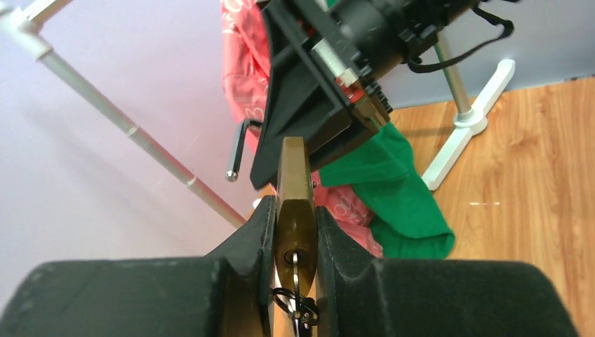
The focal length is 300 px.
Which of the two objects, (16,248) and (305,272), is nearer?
(305,272)

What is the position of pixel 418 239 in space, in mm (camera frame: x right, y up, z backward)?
(184, -107, -482)

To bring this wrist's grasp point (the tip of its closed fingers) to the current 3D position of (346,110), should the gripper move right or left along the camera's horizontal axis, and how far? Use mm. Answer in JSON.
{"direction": "right", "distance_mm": 26}

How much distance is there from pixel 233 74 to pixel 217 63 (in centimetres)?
45.5

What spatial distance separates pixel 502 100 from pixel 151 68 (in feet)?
2.390

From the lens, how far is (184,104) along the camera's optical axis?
67.6cm

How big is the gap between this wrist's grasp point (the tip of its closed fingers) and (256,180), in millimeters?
62

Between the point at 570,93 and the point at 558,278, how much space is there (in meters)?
0.368

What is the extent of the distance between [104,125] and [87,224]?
18.1 cm

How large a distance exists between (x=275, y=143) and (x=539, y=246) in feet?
1.372

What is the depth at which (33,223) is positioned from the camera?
0.474 m

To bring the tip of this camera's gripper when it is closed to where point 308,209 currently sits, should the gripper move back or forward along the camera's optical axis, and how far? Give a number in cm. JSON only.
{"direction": "back", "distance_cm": 4.7}

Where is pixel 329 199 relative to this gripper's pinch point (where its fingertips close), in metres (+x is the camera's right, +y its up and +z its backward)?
(0.043, -0.026, -0.331)

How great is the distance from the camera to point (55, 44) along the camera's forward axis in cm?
50.3

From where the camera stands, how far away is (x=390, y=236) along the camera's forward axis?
530 mm

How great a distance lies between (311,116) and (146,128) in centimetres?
53.5

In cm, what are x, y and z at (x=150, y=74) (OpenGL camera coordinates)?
(-31.4, 20.1, -62.0)

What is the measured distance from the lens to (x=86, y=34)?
0.536 meters

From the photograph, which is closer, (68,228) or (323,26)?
(323,26)

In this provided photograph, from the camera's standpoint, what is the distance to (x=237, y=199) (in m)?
0.781

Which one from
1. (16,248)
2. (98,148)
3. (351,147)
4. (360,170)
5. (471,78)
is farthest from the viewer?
(471,78)

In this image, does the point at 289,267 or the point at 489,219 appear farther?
the point at 489,219

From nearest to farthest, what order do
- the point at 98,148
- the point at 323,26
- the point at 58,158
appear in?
the point at 323,26 → the point at 58,158 → the point at 98,148

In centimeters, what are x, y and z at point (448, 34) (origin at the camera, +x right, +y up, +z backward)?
(32.2, 30.4, -66.4)

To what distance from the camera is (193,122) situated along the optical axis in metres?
0.691

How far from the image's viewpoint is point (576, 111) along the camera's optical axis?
0.517 metres

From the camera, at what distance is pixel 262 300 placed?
0.066 metres
